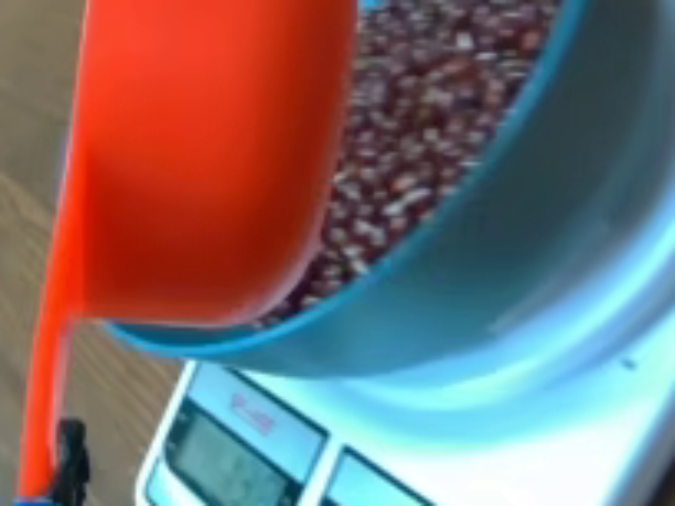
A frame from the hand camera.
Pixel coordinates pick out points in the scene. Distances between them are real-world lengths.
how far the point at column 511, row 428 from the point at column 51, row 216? Roughly 299 mm.
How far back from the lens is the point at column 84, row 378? Roughly 437 mm.
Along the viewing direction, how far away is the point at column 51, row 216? Roughly 511 mm.
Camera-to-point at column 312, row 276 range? Roughly 291 mm.
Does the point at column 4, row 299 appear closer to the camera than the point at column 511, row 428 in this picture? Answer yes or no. No.
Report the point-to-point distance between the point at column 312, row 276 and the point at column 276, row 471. Roughly 69 mm.
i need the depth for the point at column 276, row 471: Roughly 325 mm.
